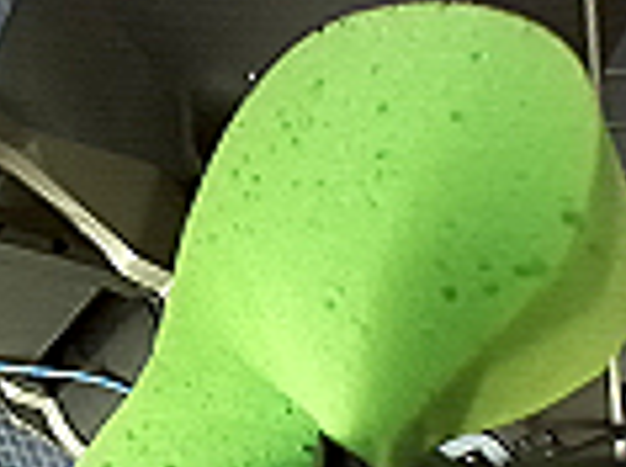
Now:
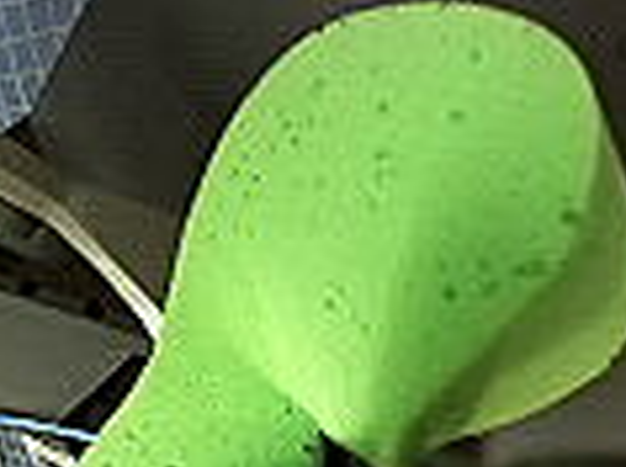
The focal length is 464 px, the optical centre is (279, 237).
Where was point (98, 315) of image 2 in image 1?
[63, 251]
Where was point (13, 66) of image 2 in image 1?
out of view
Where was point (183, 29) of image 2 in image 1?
out of view
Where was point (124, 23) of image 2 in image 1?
out of view
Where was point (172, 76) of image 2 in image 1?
[123, 28]
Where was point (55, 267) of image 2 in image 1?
[18, 210]
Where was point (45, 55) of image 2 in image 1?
out of view
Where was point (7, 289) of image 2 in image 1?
out of view
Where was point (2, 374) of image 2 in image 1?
out of view
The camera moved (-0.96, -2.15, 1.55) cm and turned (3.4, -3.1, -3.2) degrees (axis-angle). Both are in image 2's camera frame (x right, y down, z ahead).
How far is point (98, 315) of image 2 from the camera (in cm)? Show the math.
Match in image 1: (63, 251)
Lens distortion: small
Corrected for the turn = (63, 251) rotated by (-3.4, 3.1, 3.2) degrees = (91, 267)
Parallax in y = 267 - 315 = -48 px
Pixels from centre = 267 - 237 = 30 px
Depth = (focal length × move down - pixels from centre × move ahead) / parallax = (464 × (-2.15) - 30 × 1.55) / (-48) = (-997.6 - 46.5) / (-48) = -1044.1 / (-48) = 21.8 cm
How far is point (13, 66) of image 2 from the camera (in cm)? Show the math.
Match in image 1: out of view, so can't triangulate
Depth by eye ≈ 76.2 cm
